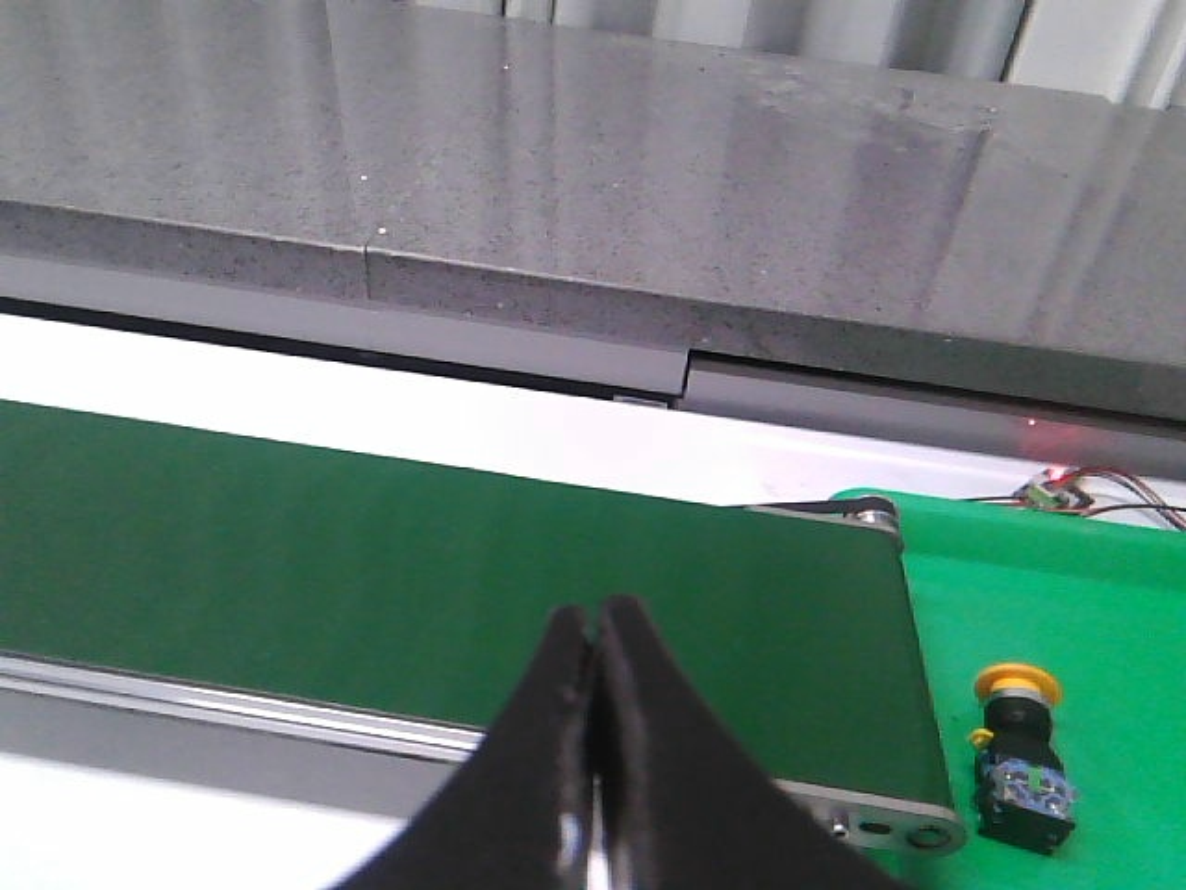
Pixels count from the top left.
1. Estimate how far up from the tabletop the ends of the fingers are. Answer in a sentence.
The tips are 283 mm up.
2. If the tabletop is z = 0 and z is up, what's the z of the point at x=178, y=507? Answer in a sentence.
Its height is 71 mm.
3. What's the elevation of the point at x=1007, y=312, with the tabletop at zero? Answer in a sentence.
Its height is 93 mm.
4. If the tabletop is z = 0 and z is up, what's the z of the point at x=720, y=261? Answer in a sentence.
It's 92 mm up.
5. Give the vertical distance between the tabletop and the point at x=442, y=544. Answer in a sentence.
It's 71 mm up.
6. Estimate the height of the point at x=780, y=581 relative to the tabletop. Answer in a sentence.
It's 70 mm up.
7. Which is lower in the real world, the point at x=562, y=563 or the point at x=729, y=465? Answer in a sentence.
The point at x=729, y=465 is lower.
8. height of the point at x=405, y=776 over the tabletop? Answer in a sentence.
It's 0 mm up.
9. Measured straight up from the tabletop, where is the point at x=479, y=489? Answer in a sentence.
Its height is 71 mm.
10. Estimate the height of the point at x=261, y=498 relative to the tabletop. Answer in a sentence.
Its height is 71 mm.
